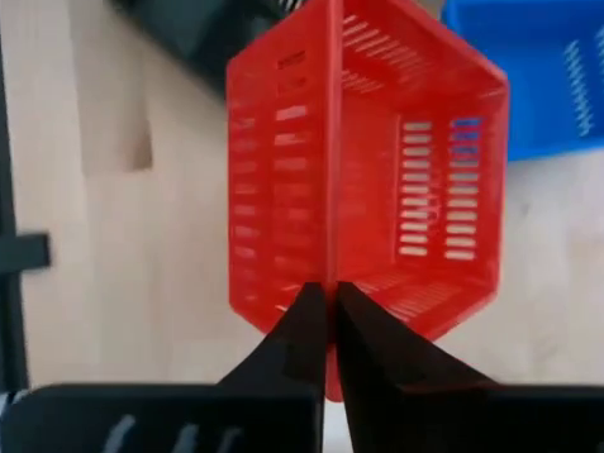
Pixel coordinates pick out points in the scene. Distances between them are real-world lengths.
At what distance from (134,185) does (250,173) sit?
17.3 cm

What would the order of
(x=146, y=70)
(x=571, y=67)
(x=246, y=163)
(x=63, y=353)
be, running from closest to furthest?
1. (x=246, y=163)
2. (x=63, y=353)
3. (x=146, y=70)
4. (x=571, y=67)

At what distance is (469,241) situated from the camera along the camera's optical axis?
225 mm

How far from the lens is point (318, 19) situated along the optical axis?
0.110 meters

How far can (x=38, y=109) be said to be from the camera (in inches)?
10.76

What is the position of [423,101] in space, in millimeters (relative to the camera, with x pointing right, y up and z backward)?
(66, 67, -225)

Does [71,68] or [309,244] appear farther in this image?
[71,68]

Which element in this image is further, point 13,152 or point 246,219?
point 13,152

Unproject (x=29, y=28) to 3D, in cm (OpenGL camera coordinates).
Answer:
(-18.7, 13.6, -27.6)

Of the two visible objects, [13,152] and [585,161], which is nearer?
[13,152]

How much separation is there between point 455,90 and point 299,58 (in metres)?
0.127

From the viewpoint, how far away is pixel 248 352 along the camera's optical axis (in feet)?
0.958

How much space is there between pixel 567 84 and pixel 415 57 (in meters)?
0.246

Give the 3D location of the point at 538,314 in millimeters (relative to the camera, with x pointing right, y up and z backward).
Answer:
(196, -73, -345)

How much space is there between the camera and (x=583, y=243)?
1.182 feet

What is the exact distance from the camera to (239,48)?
305 millimetres

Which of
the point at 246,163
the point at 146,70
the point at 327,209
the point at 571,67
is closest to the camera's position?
the point at 327,209

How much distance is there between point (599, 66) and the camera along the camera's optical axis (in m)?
0.325

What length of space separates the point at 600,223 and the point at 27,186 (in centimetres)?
45.6

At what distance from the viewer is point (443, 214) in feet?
0.755

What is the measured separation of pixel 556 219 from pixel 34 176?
40.6cm

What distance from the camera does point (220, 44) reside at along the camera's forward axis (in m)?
0.302

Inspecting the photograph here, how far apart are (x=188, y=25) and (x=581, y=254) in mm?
371
